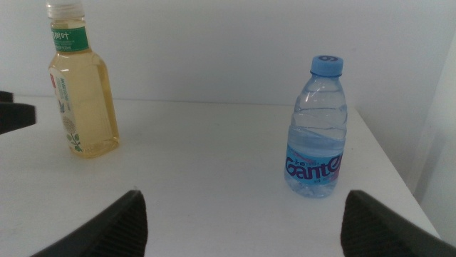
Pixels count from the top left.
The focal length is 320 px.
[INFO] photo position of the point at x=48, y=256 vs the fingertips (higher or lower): lower
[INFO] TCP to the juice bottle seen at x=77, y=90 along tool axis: 0.29 m
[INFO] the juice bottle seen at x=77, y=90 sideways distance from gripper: left 0.20 m
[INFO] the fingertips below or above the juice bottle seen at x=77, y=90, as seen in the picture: below
